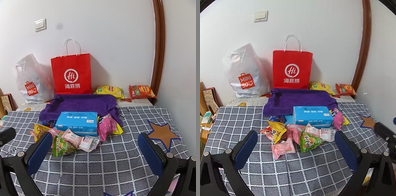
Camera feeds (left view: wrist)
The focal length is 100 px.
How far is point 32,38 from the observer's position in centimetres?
49.8

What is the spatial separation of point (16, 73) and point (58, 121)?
445 millimetres

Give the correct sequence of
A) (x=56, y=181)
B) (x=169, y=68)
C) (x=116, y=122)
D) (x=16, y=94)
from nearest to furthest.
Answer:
1. (x=56, y=181)
2. (x=116, y=122)
3. (x=169, y=68)
4. (x=16, y=94)

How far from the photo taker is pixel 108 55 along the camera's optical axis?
60.7 centimetres

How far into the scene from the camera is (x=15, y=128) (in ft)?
1.181

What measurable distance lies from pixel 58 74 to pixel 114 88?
1.206ft

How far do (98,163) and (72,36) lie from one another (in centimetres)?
66.1

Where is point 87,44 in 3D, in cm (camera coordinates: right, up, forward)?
(-6.2, 33.5, 56.5)

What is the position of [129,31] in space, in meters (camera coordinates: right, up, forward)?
(0.203, 0.426, 0.522)

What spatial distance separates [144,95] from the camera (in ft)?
2.058

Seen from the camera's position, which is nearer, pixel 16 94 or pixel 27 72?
pixel 27 72

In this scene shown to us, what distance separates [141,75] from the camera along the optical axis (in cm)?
67.6

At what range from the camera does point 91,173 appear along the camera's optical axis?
228 mm

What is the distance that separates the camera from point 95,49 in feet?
1.914

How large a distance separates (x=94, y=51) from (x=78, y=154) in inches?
22.20

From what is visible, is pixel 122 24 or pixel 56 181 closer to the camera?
pixel 56 181

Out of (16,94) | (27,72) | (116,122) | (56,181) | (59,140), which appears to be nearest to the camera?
(56,181)

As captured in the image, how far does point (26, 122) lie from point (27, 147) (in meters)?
0.168

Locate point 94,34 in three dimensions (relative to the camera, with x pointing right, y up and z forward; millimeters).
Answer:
(-18, 393, 532)

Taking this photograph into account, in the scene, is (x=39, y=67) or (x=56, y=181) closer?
(x=56, y=181)

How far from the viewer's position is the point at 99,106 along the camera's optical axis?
0.535 meters

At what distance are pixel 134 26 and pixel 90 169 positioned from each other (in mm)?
766

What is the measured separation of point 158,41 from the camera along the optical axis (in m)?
0.510
